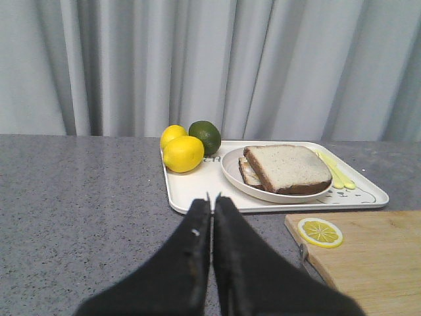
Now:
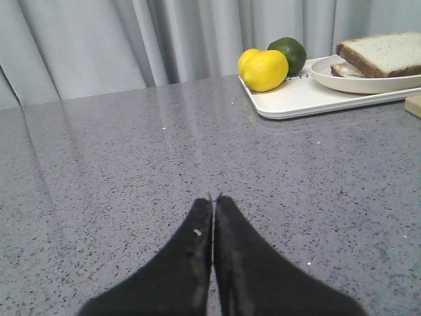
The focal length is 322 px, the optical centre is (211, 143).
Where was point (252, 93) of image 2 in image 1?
[169, 173]
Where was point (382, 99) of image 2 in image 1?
[270, 210]
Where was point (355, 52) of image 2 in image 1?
[257, 160]
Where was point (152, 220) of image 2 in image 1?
out of view
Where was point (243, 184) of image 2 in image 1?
hidden
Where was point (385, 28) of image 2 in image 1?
[289, 119]
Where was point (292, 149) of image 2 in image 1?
hidden
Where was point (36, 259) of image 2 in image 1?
out of view
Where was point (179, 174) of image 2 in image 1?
[84, 276]
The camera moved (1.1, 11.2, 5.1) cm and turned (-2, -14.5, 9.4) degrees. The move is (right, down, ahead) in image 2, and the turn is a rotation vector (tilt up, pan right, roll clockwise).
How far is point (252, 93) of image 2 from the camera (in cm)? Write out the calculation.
In image 1: (169, 173)
Lens distortion: small
Corrected for the turn = (169, 173) rotated by (2, 14.5, -9.4) degrees = (255, 161)
Disparity in y = 161 - 93 = 68 px
Pixels from centre = 161 - 143 = 18 px
Depth = (focal length × move down - pixels from centre × move ahead) / disparity = (322 × 11.2 - 18 × 5.1) / 68 = (3606.4 - 91.8) / 68 = 3514.6 / 68 = 51.7 cm
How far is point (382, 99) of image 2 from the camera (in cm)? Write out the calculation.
In image 1: (270, 210)
Lens distortion: small
Corrected for the turn = (270, 210) rotated by (2, 14.5, -9.4) degrees = (370, 185)
Disparity in y = 185 - 99 = 86 px
Pixels from centre = 185 - 143 = 42 px
Depth = (focal length × move down - pixels from centre × move ahead) / disparity = (322 × 11.2 - 42 × 5.1) / 86 = (3606.4 - 214.2) / 86 = 3392.2 / 86 = 39.4 cm
